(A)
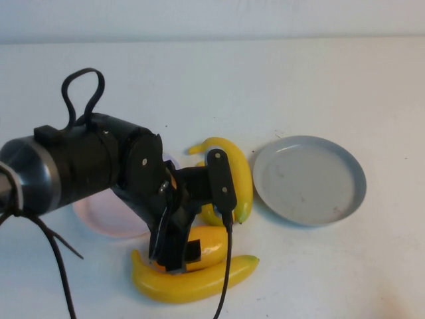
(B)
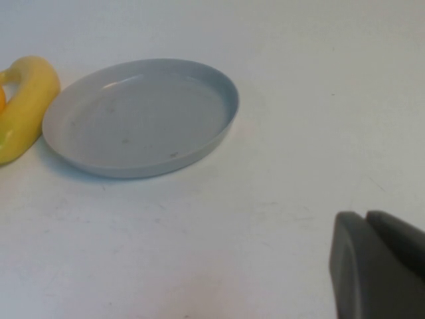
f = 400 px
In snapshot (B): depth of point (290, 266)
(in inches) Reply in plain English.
Point (290, 266) sits about 10.7 inches away.
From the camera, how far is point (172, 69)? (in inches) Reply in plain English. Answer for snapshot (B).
Maybe 18.3 inches.
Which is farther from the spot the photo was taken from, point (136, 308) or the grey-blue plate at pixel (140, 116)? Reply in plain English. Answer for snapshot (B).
The grey-blue plate at pixel (140, 116) is further away.
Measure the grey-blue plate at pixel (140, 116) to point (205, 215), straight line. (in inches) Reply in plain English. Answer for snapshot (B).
About 6.1 inches.
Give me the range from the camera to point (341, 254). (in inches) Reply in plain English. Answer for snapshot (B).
Close to 3.9 inches.
